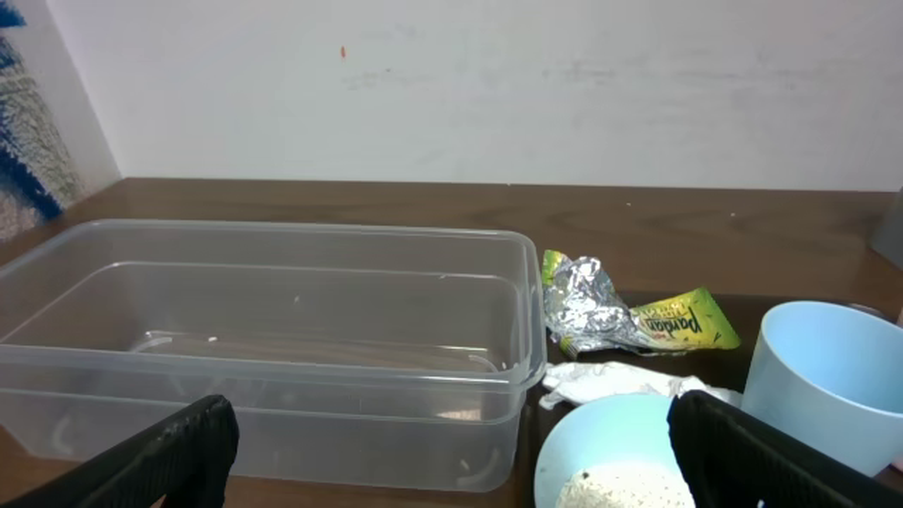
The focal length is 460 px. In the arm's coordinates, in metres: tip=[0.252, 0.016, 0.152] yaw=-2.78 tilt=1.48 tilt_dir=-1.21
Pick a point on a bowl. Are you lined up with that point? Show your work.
Bowl: at (593, 445)
Spot straight below the gripper: below the picture
Offset right in the picture ~ 0.076 m
Offset up in the picture ~ 0.090 m
Picture right, in the arm's axes = (cos(yaw), sin(yaw)) = (cos(-2.78), sin(-2.78)) = (-0.935, -0.354)
Picture up, in the arm's axes = (-sin(yaw), cos(yaw)) = (0.354, -0.935)
Move = offset right * picture right + offset up * picture up = 0.076 * (-0.935, -0.354) + 0.090 * (0.354, -0.935) = (-0.039, -0.111) m
Goal = tip + move = (0.252, 0.016) + (-0.039, -0.111) = (0.213, -0.095) m
Distance to move = sqrt((-0.039)**2 + (-0.111)**2) = 0.118 m
Lined up (within 0.02 m)? 0.118 >= 0.02, so no
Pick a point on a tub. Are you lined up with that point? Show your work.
Tub: at (270, 339)
Spot straight below the gripper: below the picture
Offset right in the picture ~ -0.143 m
Offset up in the picture ~ 0.208 m
Picture right, in the arm's axes = (cos(yaw), sin(yaw)) = (cos(-2.78), sin(-2.78)) = (-0.935, -0.354)
Picture up, in the arm's axes = (-sin(yaw), cos(yaw)) = (0.354, -0.935)
Move = offset right * picture right + offset up * picture up = -0.143 * (-0.935, -0.354) + 0.208 * (0.354, -0.935) = (0.207, -0.144) m
Goal = tip + move = (0.252, 0.016) + (0.207, -0.144) = (0.459, -0.128) m
Distance to move = sqrt(0.207**2 + (-0.144)**2) = 0.252 m
Lined up (within 0.02 m)? 0.252 >= 0.02, so no
